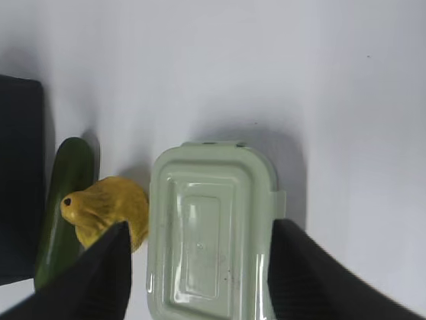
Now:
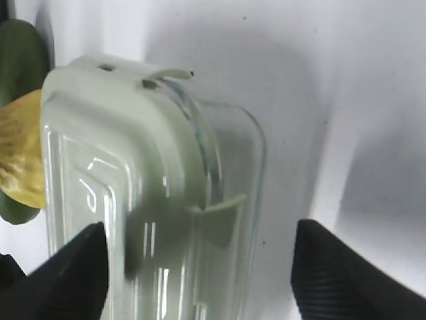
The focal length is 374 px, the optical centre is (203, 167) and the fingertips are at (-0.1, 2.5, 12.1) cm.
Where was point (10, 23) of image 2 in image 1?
[73, 139]
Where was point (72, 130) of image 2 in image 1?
[192, 172]
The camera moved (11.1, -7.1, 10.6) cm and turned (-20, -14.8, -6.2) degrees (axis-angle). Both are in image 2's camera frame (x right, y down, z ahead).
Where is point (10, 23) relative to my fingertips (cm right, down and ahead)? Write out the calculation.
Match in image 1: (73, 139)
Lens distortion: small
With the camera's turn undone = (73, 139) rotated by (20, 14.8, 6.2) degrees = (179, -6)
Shift in x = 179 - 10 = 169 px
Pixels from centre = 179 - 203 = -24 px
Depth = (focal length × move right - pixels from centre × move ahead) / shift = (374 × 11.1 - (-24) × 10.6) / 169 = (4151.4 - (-254.4)) / 169 = 4405.8 / 169 = 26.1 cm
Right of the camera ≈ -13.4 cm
Down from the camera ≈ -9.9 cm
Offset = (right, down, depth) - fingertips = (-13.4, -9.9, 26.1) - (-0.1, 2.5, 12.1) = (-13.3, -12.4, 14.0) cm
Would the fingertips close on that exact spot? no
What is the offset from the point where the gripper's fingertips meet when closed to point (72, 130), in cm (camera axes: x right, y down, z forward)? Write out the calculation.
Match in image 1: (192, 172)
Lens distortion: small
With the camera's turn undone = (192, 172) rotated by (20, 14.8, 6.2) degrees = (300, 38)
Shift in x = 300 - 72 = 228 px
Pixels from centre = 300 - 203 = 97 px
Depth = (focal length × move right - pixels from centre × move ahead) / shift = (374 × 11.1 - 97 × 10.6) / 228 = (4151.4 - 1028.2) / 228 = 3123.2 / 228 = 13.7 cm
Right of the camera = (x - centre x) × depth / focal length = (72 - 203) × 13.7 / 374 = -4.8 cm
Down from the camera = (y - centre y) × depth / focal length = (130 - 167) × 13.7 / 374 = -1.4 cm
Offset = (right, down, depth) - fingertips = (-4.8, -1.4, 13.7) - (-0.1, 2.5, 12.1) = (-4.7, -3.9, 1.6) cm
Would the fingertips close on that exact spot? no
